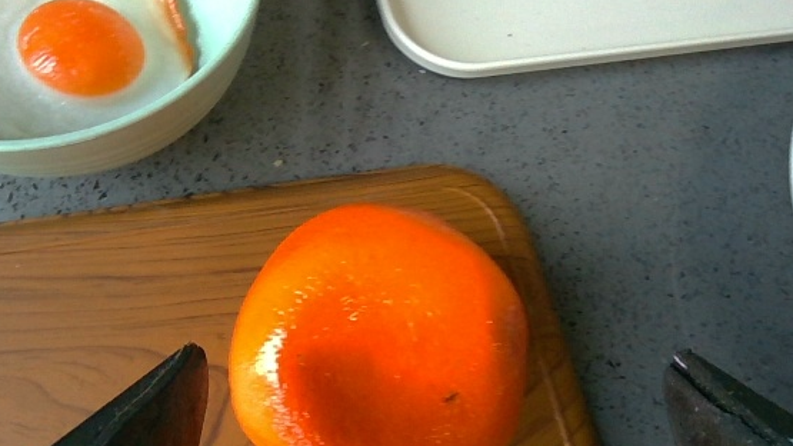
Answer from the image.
The approach-axis offset between the TCP and the wooden cutting board @ (x=49, y=312) is 57 mm.
The orange @ (x=379, y=348) is located 19 mm from the end effector's fingertips.
Relative to the jaws, the side-to-side position of the wooden cutting board @ (x=49, y=312) is 106 mm to the left.
